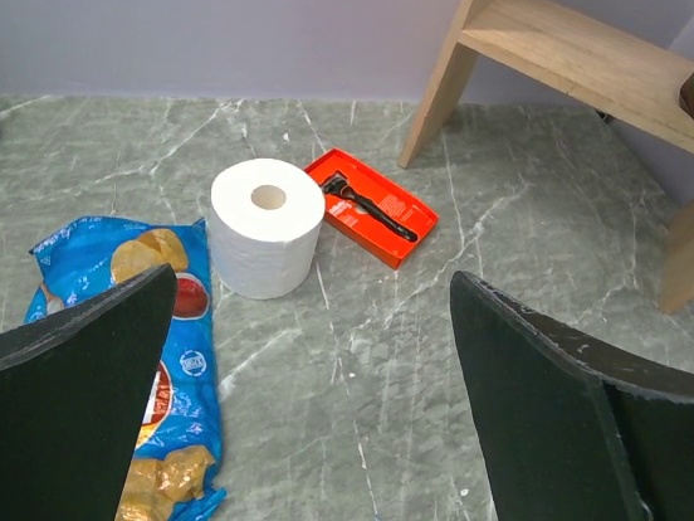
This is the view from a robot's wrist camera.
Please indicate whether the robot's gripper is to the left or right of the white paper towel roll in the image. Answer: Right
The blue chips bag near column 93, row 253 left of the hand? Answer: Yes
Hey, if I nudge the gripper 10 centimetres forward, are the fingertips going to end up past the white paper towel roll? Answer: No
